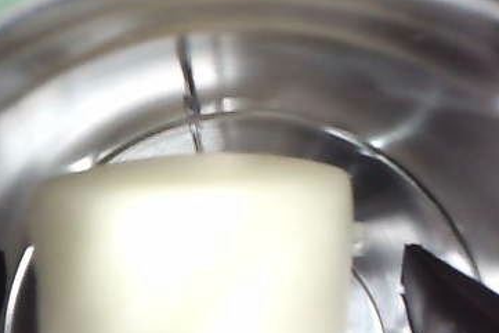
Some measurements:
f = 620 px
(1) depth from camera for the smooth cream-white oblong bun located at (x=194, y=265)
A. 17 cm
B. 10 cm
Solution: B
